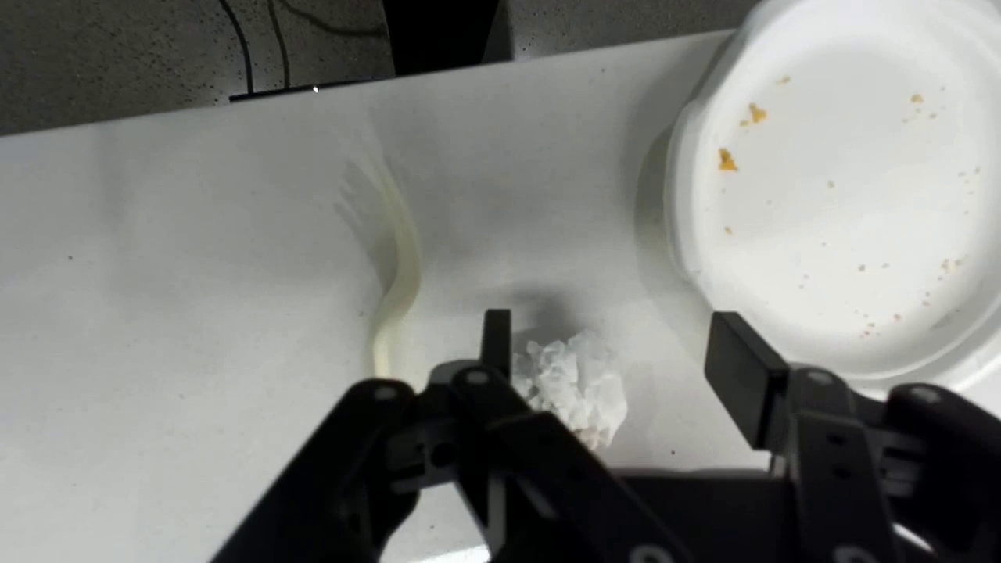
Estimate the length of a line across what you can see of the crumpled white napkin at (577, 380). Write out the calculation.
Physical size ≈ 3.8 cm
Edge pixels: (526, 344), (626, 415)
Size in the image = √((626 - 526)² + (415 - 344)²) = 123 px
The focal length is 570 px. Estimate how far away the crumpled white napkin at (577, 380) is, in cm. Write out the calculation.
Depth = focal length · physical size / size in the image = 570 · 3.8 / 123 = 17.6 cm
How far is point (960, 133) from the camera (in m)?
0.206
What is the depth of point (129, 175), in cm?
17.4
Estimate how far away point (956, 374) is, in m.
0.198
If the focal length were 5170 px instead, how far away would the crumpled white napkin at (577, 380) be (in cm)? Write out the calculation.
Depth = focal length · physical size / size in the image = 5170 · 3.8 / 123 = 159.7 cm
